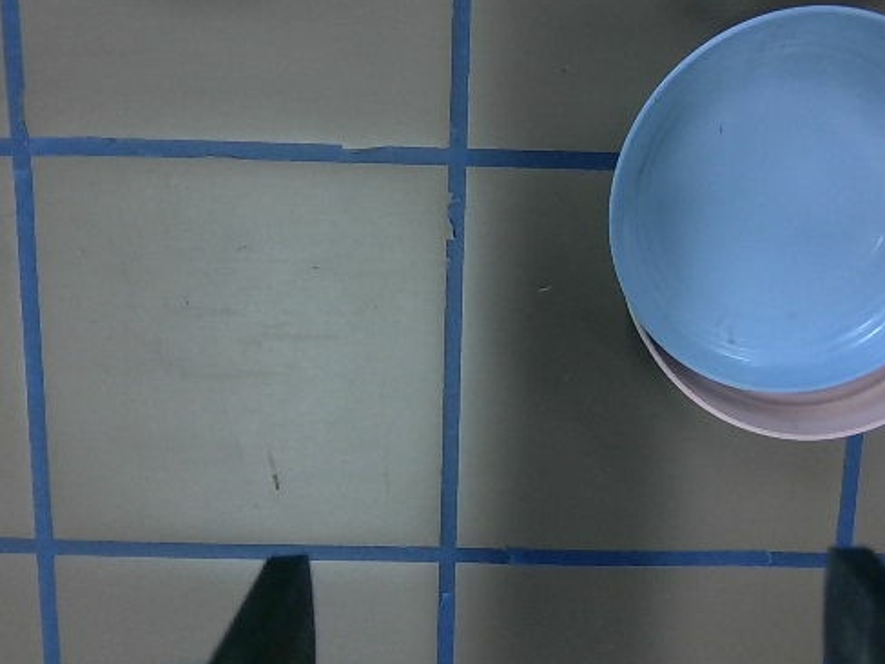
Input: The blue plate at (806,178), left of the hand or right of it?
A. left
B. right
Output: B. right
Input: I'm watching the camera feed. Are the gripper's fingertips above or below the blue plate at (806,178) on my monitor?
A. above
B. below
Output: B. below
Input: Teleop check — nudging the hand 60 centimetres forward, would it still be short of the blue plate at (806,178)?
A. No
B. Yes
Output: A. No
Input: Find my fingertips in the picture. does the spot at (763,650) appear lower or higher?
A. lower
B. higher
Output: A. lower
